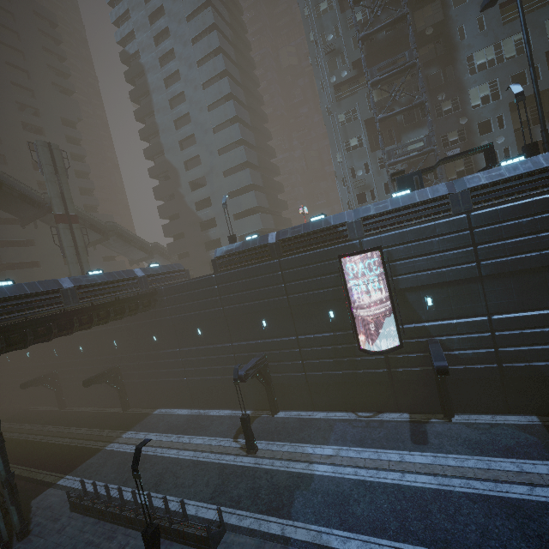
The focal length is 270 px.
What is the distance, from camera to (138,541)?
13406mm

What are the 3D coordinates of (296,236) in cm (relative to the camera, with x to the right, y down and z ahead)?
(159, -278, 2000)

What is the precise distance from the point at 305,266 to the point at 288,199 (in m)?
47.7

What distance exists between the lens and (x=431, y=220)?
16.5m

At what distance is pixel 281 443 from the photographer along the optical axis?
18.2m

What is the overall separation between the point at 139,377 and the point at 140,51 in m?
45.6

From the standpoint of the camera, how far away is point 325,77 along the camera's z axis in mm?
30812

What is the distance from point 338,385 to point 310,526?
8984 millimetres

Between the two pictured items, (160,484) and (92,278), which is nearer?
(160,484)

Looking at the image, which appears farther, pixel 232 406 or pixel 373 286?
pixel 232 406

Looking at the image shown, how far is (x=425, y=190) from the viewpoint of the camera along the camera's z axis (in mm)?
16844

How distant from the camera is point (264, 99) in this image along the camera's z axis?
63.6 meters

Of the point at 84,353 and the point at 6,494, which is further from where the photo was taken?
the point at 84,353

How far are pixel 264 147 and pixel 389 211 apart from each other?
3078 centimetres

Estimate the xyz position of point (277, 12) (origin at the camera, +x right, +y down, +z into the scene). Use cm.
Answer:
(72, -6271, 6569)

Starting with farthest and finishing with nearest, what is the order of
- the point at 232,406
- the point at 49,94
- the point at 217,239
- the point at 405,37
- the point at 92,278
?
the point at 49,94, the point at 217,239, the point at 405,37, the point at 232,406, the point at 92,278

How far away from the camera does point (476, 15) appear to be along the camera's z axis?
82.0ft

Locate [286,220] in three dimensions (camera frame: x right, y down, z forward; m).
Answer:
(2.04, -8.93, 45.00)

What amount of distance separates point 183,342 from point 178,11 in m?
43.6

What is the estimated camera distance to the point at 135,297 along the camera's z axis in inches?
928

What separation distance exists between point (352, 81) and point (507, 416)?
33.5m

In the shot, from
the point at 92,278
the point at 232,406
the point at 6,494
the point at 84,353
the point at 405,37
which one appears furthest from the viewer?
the point at 84,353

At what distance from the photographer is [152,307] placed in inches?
1005
